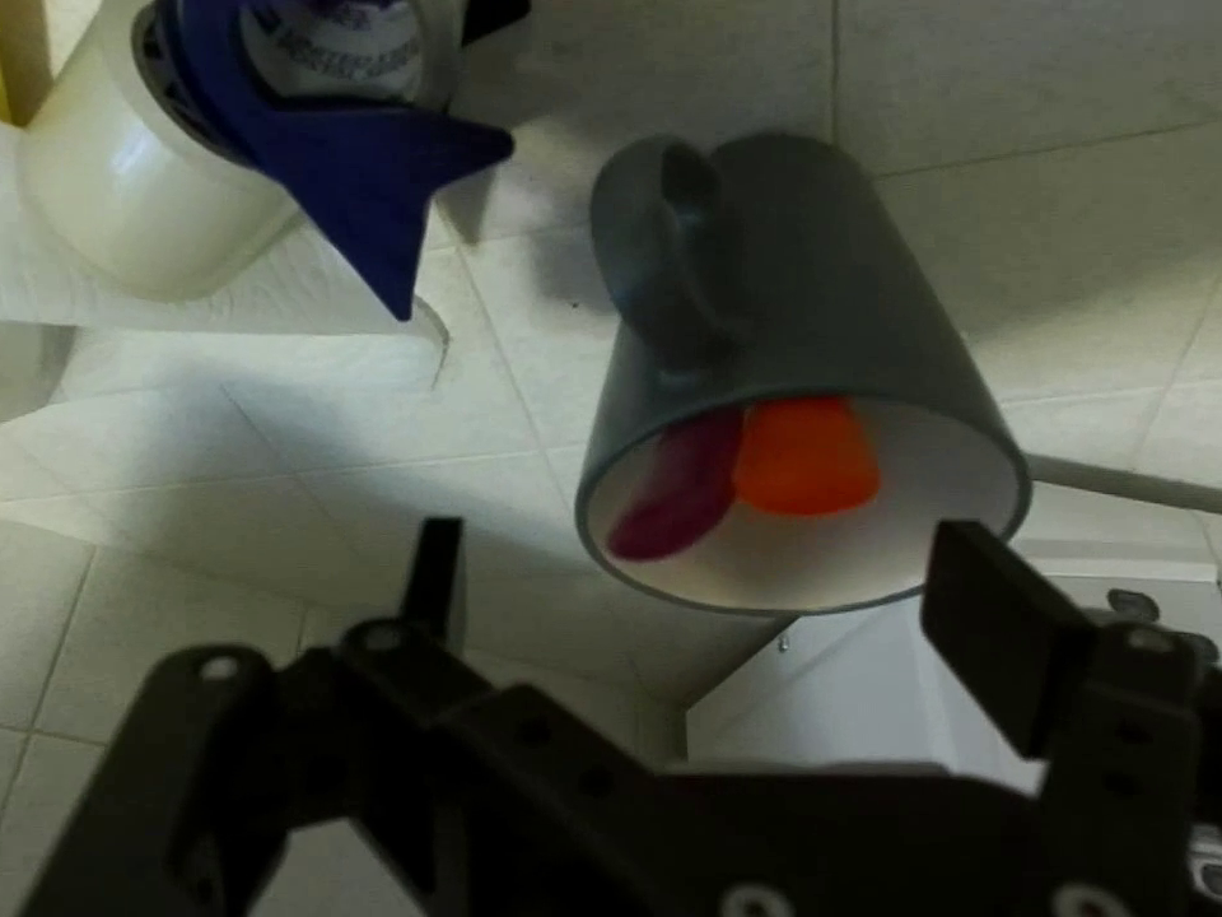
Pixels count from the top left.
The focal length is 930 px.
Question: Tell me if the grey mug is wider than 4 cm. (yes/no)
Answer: yes

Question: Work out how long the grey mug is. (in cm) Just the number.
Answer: 11.9

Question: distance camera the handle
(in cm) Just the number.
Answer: 16.9

